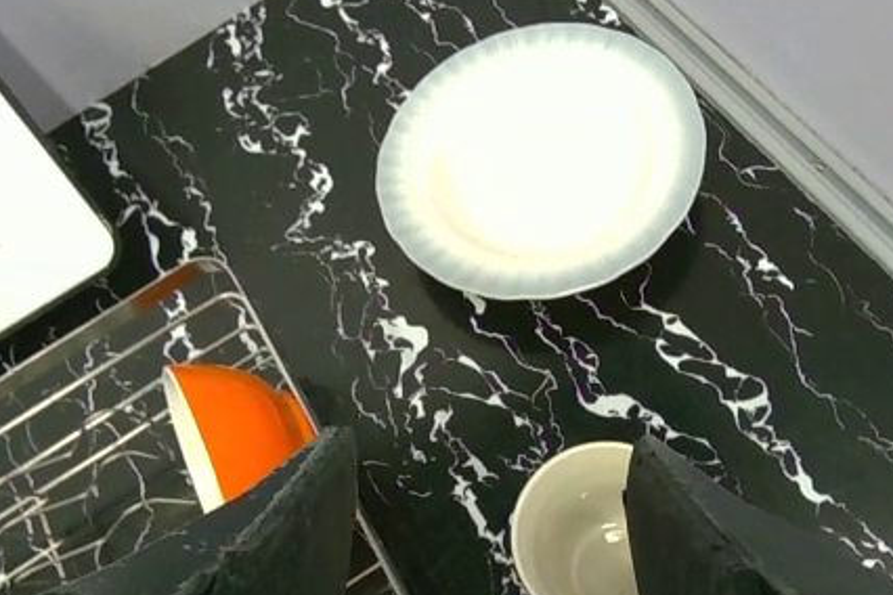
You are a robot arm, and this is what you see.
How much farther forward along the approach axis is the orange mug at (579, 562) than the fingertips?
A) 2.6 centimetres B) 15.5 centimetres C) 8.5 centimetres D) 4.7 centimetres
C
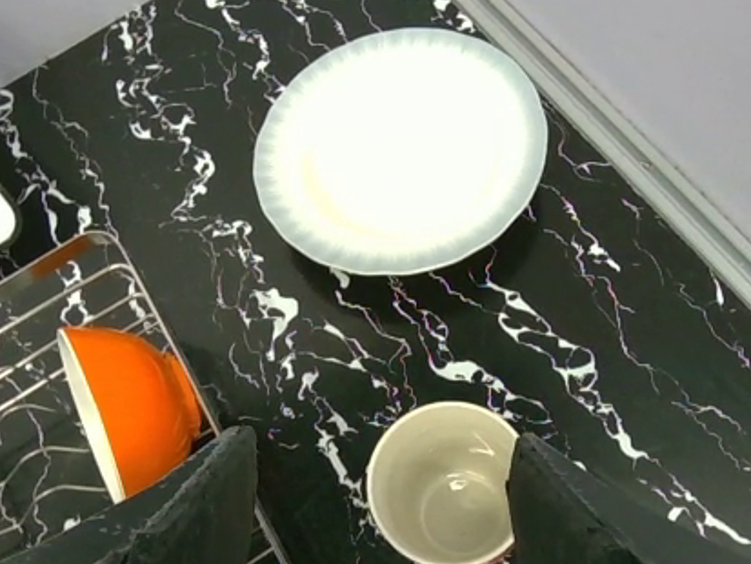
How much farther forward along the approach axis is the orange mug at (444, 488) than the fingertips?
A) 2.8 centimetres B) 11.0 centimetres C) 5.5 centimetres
B
